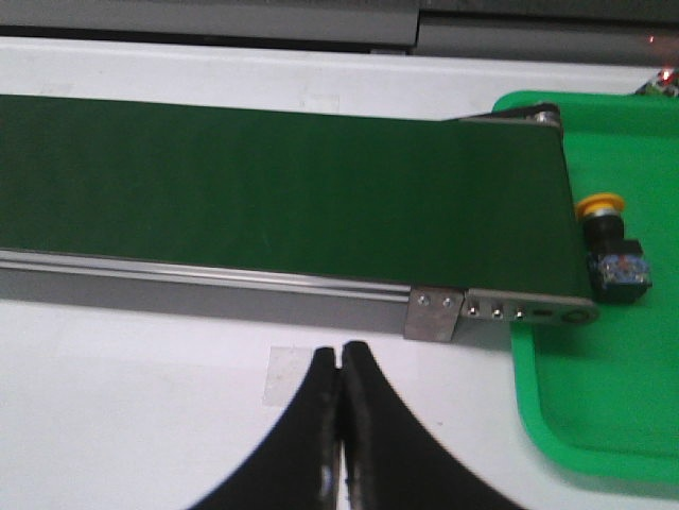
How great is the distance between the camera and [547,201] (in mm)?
366

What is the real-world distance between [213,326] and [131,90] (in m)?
0.295

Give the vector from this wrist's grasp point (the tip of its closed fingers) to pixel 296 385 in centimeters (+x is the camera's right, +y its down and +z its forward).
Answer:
(-3.1, 6.8, 25.1)

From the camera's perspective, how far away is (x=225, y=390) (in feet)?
1.199

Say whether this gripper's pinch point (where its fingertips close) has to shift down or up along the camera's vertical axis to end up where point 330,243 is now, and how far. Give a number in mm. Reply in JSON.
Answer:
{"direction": "up", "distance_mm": 31}

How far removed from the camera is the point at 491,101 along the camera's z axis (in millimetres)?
532

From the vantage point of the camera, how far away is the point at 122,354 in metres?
0.382

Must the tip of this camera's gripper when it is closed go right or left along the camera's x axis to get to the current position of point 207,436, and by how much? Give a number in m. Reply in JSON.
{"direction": "left", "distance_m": 0.088}

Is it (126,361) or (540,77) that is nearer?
(126,361)

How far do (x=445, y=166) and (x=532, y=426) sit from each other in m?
0.185

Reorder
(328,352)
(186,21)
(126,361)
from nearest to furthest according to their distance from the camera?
(328,352), (126,361), (186,21)

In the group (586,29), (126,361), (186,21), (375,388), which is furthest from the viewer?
(186,21)

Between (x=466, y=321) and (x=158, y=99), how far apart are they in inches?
14.86

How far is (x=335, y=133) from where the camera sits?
0.409 metres

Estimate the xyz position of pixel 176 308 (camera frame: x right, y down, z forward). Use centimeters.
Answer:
(-12.3, 5.1, 40.3)

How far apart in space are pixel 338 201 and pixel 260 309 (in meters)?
0.106

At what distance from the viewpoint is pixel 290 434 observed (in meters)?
0.078

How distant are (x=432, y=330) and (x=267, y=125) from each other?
202mm

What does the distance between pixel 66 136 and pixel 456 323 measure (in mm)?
333

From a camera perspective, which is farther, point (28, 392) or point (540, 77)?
point (540, 77)

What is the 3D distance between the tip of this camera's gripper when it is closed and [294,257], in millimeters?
230

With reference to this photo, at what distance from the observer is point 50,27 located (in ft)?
1.980

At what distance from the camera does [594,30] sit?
54.1 centimetres

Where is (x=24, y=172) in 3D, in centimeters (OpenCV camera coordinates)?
(-23.0, -5.2, 38.9)

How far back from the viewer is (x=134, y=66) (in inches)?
22.43

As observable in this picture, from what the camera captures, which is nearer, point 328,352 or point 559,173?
point 328,352

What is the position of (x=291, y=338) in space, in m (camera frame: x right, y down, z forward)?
(-0.034, 0.071, 0.389)
